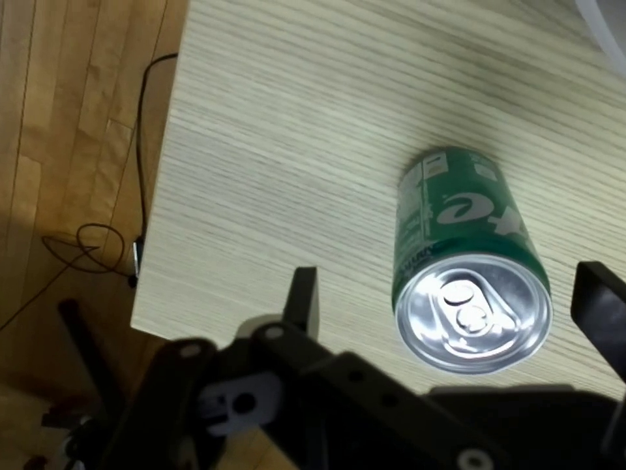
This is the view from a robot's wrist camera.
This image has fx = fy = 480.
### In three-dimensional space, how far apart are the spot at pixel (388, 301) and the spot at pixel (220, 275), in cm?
10.7

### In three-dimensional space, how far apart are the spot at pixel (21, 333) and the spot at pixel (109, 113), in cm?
78.2

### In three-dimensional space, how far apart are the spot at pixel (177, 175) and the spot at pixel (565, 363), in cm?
26.7

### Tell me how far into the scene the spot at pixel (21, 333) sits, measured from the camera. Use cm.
145.5

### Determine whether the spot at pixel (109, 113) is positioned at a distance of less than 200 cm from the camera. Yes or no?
Yes

